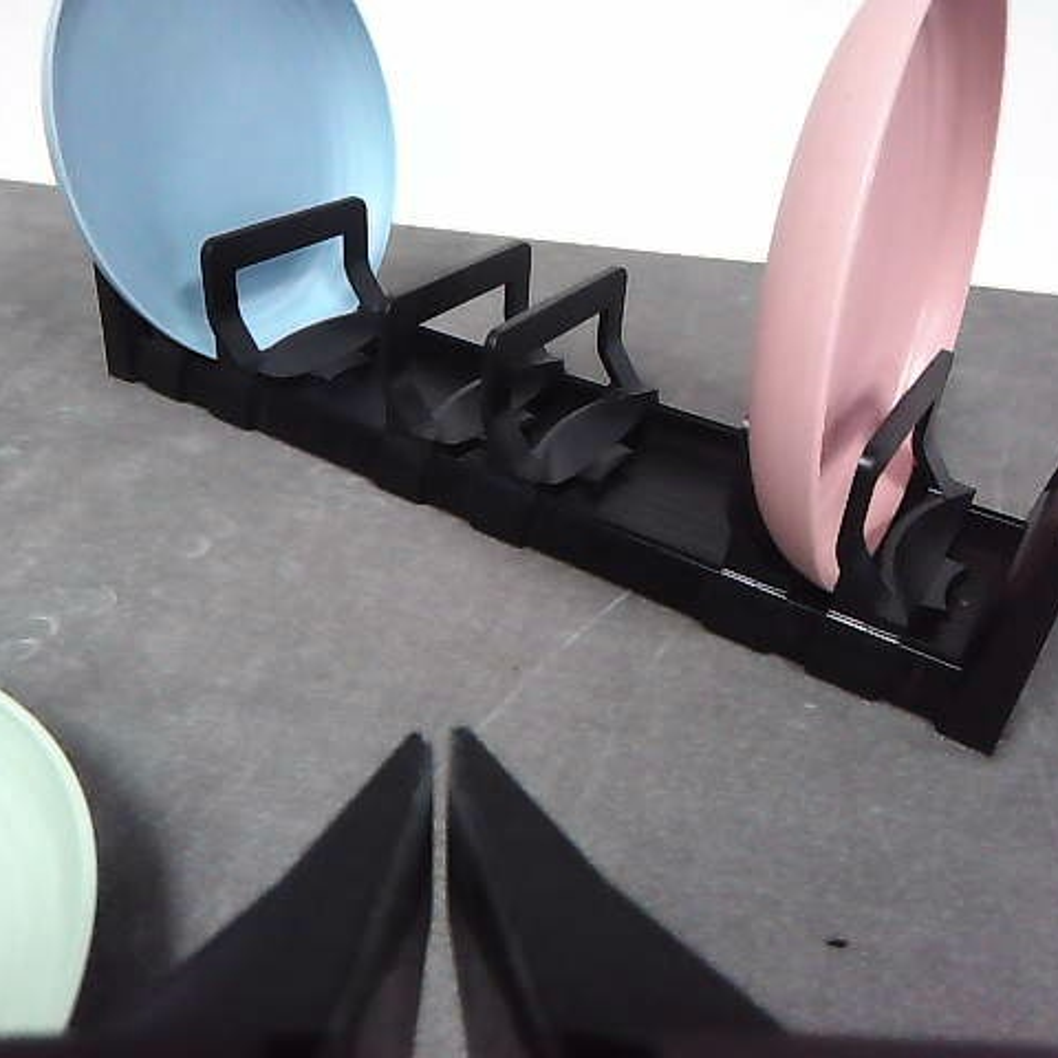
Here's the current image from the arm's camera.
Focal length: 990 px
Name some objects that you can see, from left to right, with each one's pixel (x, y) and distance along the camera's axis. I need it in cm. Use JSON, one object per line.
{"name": "light blue plate", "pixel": [173, 126], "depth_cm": 44.7}
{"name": "pink plate", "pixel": [878, 228], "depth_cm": 34.7}

